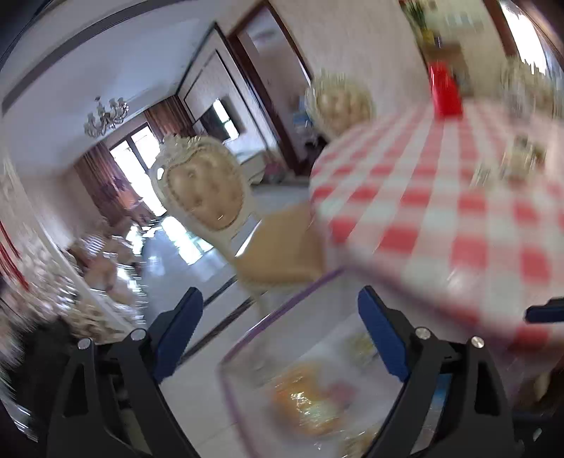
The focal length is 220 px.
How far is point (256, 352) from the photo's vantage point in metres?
0.31

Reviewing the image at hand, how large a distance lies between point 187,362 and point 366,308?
1516 millimetres

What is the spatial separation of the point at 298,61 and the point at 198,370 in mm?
2619

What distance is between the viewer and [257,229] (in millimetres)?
1129

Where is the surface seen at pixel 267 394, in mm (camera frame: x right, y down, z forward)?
(-22, 267, 283)

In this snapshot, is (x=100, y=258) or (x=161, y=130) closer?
(x=100, y=258)

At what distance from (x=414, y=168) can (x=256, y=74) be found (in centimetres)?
266.8

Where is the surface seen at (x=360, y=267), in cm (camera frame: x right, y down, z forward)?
(12.0, 5.4, 31.4)

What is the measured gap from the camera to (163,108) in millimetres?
3972

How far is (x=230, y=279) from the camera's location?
176.6 centimetres

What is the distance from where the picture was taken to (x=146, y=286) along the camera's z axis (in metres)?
2.32

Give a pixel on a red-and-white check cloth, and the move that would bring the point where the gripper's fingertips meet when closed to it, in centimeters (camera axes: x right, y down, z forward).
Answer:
(441, 197), offset (28.9, -9.7, 18.1)

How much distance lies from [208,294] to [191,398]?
3.025ft

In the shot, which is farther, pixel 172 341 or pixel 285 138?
pixel 285 138

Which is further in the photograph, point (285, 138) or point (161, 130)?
point (161, 130)

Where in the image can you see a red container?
(446, 92)

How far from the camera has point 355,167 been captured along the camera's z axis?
551mm

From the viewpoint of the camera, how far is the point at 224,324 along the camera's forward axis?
1365mm

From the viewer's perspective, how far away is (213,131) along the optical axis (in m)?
3.83
